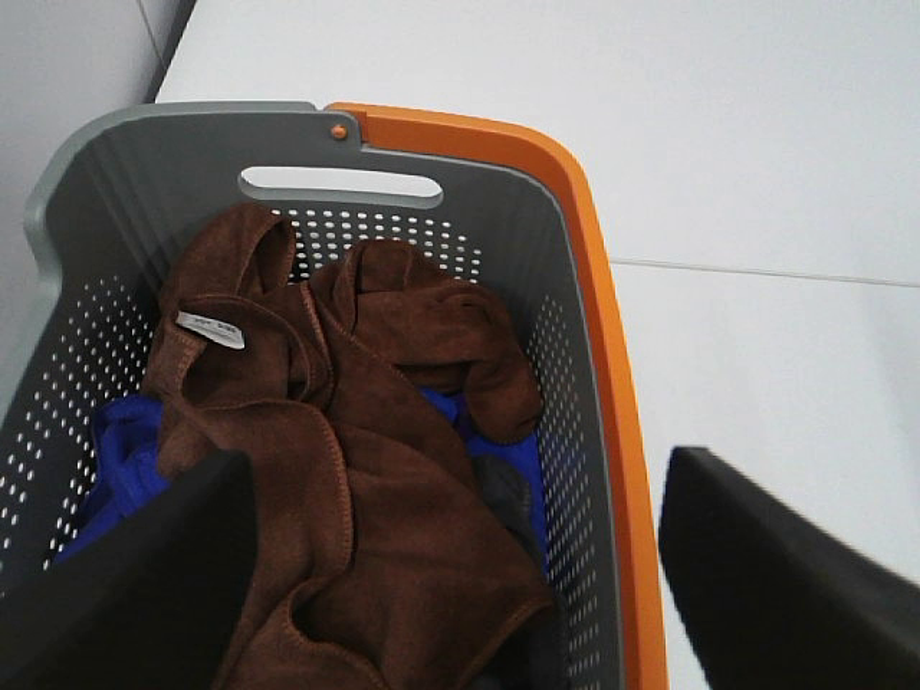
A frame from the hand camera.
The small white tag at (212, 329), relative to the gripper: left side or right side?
Left.
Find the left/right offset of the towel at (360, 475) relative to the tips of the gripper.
4.6 cm left.
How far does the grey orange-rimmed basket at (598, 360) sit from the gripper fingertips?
20.0 cm.
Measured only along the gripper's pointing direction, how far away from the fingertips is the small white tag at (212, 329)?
23.3 cm.
